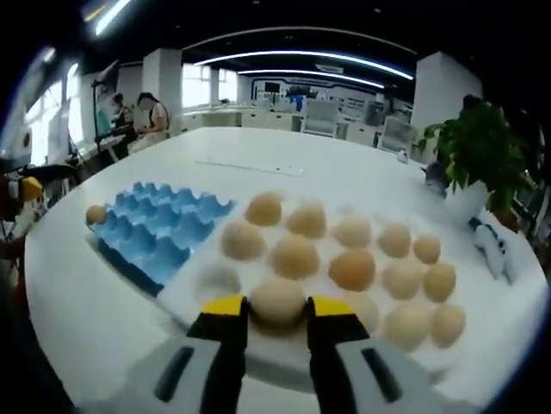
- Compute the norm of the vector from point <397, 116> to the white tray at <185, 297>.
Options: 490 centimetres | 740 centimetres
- 740 centimetres
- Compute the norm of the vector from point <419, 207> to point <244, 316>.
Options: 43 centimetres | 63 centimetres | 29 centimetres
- 43 centimetres
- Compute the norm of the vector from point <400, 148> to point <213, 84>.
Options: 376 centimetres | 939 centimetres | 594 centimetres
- 594 centimetres
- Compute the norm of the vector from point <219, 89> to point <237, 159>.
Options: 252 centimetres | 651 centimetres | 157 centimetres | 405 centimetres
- 651 centimetres
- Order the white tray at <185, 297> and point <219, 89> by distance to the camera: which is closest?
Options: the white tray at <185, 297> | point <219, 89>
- the white tray at <185, 297>
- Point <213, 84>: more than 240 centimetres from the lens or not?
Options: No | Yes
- Yes
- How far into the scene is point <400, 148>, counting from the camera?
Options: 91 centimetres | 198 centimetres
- 198 centimetres
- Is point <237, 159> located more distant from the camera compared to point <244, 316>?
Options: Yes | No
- Yes
